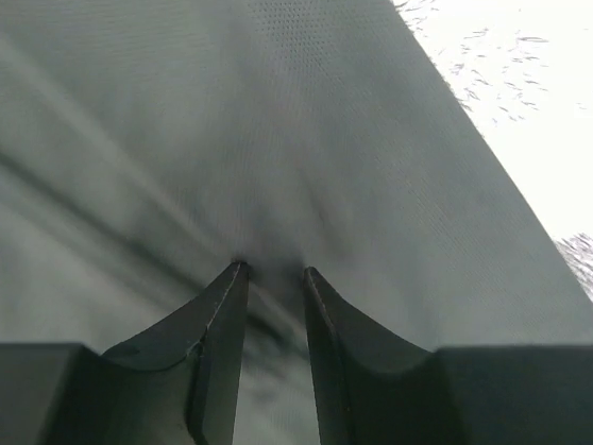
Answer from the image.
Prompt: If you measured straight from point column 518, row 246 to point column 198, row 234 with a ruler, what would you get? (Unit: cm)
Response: 12.5

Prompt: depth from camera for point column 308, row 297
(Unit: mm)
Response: 123

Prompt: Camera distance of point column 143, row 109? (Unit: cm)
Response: 12.7

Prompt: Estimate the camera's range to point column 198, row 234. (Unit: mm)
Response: 146

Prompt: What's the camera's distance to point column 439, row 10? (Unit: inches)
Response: 5.1

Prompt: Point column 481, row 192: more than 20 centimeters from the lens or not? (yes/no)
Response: No

